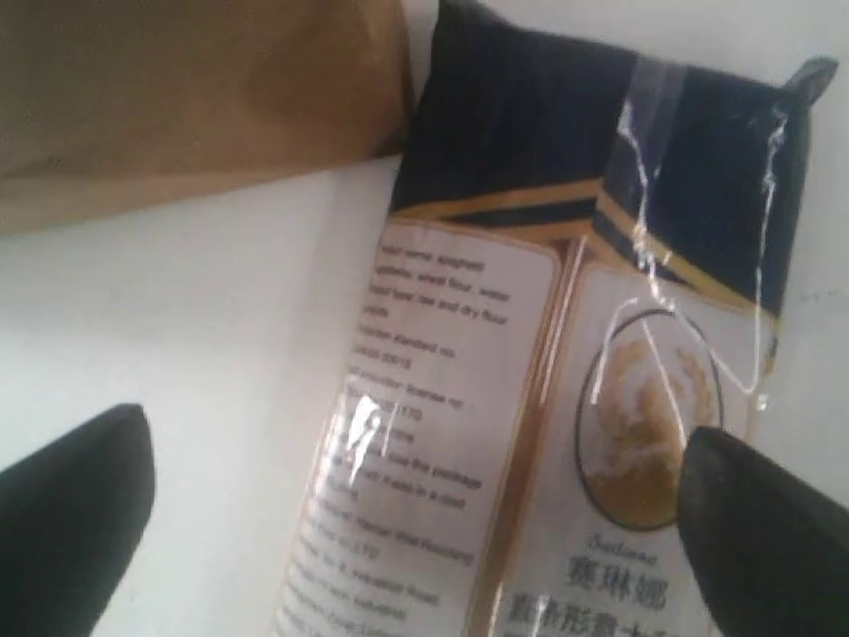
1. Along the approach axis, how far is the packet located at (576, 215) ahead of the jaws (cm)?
about 2.5cm
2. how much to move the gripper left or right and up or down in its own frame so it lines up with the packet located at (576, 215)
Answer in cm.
3.1cm right, 4.0cm up
